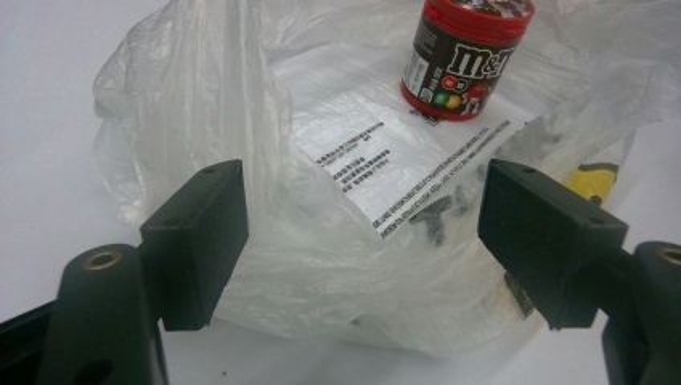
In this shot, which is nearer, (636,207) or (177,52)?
(177,52)

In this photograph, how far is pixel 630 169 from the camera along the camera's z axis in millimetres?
239

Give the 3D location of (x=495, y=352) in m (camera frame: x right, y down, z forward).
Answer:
(0.066, 0.068, 0.146)

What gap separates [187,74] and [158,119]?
2.6 cm

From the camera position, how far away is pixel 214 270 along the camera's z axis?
7.9cm

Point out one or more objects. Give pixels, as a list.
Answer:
- clear plastic bag [338, 199]

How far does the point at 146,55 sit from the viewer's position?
121 mm

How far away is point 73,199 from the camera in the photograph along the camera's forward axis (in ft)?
0.553

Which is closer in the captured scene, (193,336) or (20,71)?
(193,336)

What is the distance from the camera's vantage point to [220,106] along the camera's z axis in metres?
0.139

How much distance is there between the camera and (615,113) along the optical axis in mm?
188

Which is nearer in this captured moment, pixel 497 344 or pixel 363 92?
pixel 497 344

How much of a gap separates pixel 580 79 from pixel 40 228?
1.141ft

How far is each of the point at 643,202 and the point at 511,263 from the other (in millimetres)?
195

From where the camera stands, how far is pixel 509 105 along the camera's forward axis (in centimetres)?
26.9

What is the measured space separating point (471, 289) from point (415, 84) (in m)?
0.155

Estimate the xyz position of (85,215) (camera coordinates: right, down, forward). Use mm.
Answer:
(-120, 11, 164)

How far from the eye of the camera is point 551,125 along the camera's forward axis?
0.173 metres
